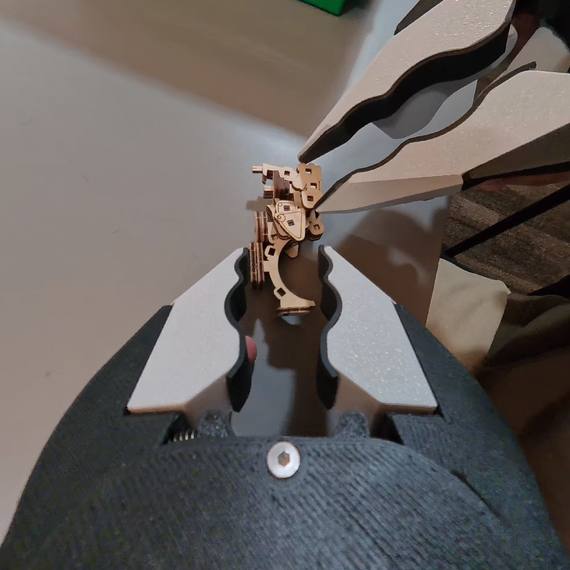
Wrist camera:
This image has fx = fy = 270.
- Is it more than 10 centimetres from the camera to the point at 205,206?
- Yes
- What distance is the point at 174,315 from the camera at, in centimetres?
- Roughly 8.9 centimetres
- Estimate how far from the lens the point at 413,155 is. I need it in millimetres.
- Roughly 108 millimetres
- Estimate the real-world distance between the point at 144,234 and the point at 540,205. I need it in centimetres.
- Roughly 77.6 centimetres
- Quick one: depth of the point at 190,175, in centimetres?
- Roughly 16.9 centimetres
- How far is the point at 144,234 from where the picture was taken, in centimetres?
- Roughly 15.6 centimetres
